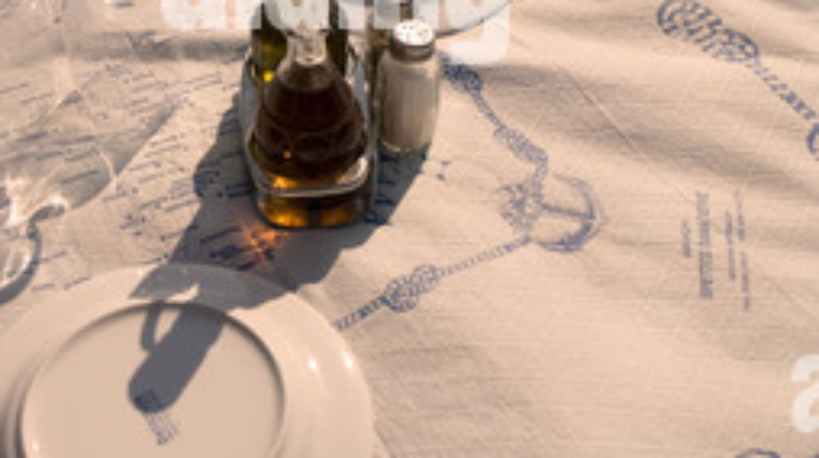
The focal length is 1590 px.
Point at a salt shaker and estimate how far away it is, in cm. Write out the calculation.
Location: (407, 88)
Endpoints: (404, 149), (414, 20)
Span in the image = sqrt((414 - 404)^2 + (149 - 20)^2) = 129 px
Physical span ≈ 8.1 cm
Distance = focal length * physical span / span in the image = 1590 * 8.1 / 129 = 99.8 cm
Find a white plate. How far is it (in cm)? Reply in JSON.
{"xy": [156, 456], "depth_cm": 84.2}
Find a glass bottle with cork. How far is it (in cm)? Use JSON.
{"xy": [307, 120], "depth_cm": 94.3}
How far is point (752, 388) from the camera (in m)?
0.891
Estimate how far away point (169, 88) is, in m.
1.091
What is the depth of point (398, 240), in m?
0.974
